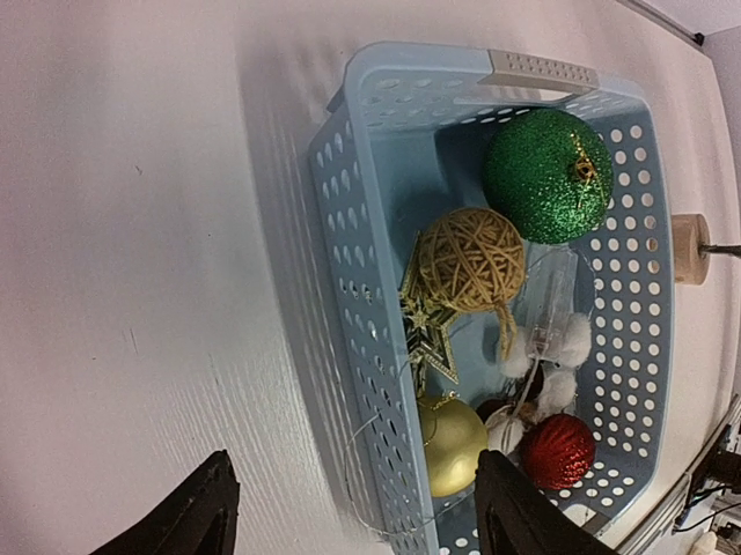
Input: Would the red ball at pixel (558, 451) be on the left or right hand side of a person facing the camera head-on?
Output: Left.
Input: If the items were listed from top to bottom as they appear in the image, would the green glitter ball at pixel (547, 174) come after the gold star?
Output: No.
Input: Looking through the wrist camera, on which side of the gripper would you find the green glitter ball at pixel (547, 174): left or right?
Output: Right.
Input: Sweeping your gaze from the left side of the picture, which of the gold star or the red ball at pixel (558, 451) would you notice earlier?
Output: The gold star.
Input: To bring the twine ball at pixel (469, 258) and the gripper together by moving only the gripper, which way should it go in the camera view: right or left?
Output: Right.
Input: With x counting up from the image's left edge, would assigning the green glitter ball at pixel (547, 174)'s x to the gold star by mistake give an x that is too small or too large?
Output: Too large.
